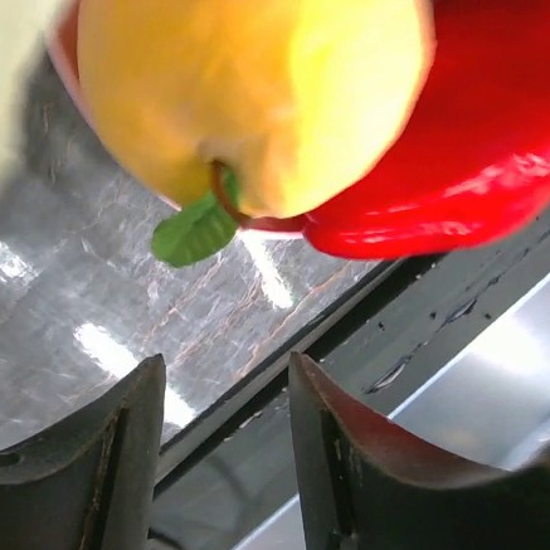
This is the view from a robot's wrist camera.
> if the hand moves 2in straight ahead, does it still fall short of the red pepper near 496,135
No
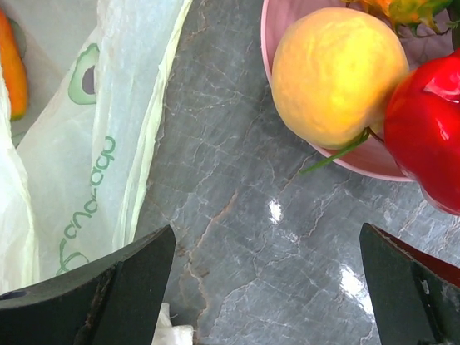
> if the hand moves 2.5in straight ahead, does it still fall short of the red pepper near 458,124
No
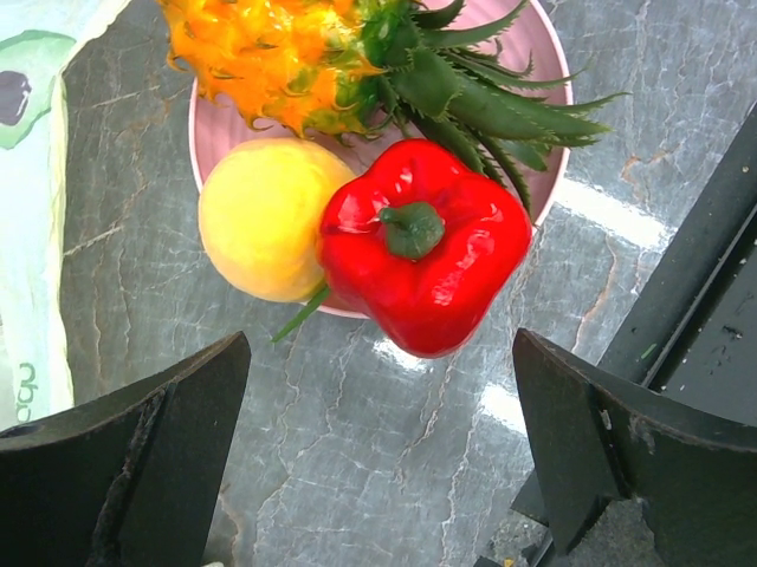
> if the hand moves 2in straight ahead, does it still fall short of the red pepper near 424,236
No
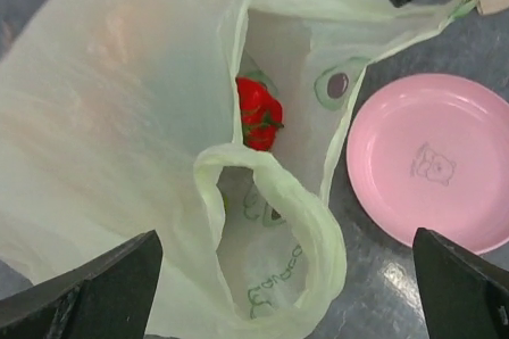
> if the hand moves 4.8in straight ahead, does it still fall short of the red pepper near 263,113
Yes
